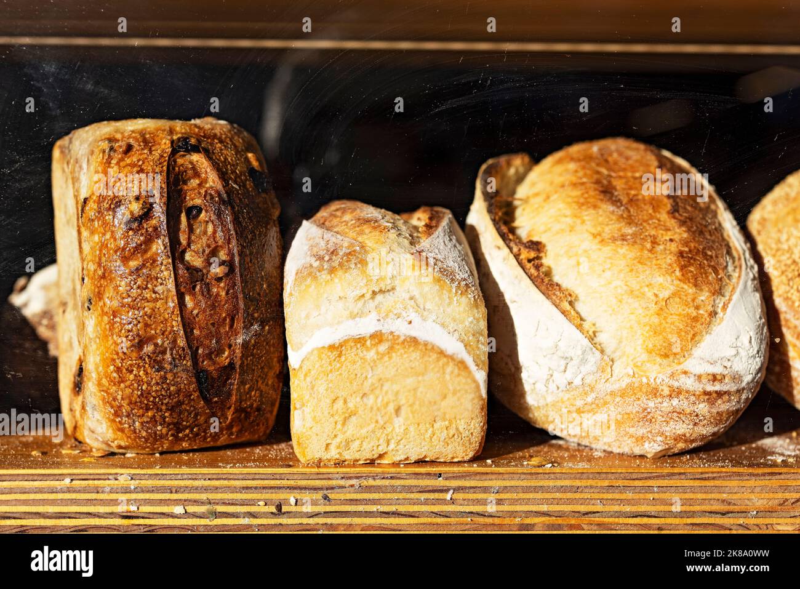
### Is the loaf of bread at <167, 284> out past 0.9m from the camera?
No

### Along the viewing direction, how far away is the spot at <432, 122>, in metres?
Around 0.59m

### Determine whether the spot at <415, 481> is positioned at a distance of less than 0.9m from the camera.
Yes

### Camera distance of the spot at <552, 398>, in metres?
Around 0.55m

